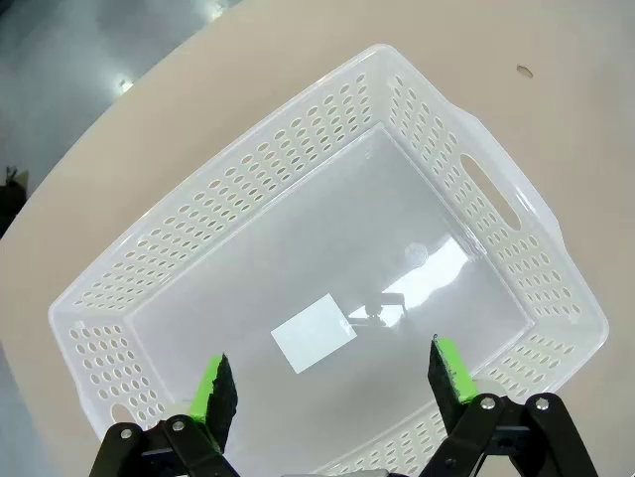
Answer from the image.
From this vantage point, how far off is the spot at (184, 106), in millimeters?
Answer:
Depth: 278 mm.
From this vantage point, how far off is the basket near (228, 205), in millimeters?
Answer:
Depth: 232 mm.
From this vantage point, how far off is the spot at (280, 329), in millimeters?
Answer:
Depth: 245 mm.
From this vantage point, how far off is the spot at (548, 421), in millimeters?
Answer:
Depth: 73 mm.
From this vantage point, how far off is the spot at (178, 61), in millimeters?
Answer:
Depth: 287 mm.
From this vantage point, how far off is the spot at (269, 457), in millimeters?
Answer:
Depth: 233 mm.
